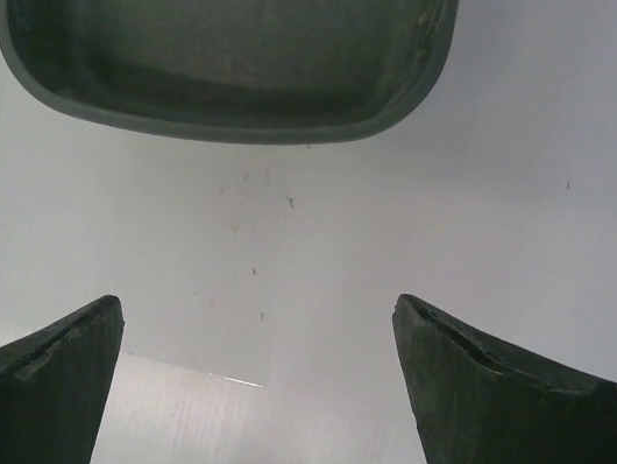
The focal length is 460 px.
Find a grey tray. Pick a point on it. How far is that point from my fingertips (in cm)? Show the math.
Where the fingertips would meet: at (256, 303), depth ≈ 14.9 cm
Grey tray: at (215, 56), depth ≈ 30.4 cm
Forward = object depth - fingertip depth = 30.4 - 14.9 = 15.5 cm
Right of the fingertips ≈ -2.9 cm
Down from the fingertips ≈ -14.8 cm
Distance = √(forward² + right² + down²) = √(15.5² + (-2.9)² + (-14.8)²) = 21.6 cm
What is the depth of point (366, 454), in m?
0.311
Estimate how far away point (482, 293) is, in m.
0.299
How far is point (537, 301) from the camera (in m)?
0.296
